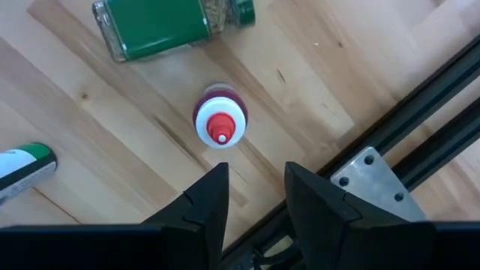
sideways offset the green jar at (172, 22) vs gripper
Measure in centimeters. 5.4 left
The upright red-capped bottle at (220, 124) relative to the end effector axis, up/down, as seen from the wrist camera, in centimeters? 0.5 up
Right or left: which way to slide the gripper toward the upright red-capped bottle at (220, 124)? left
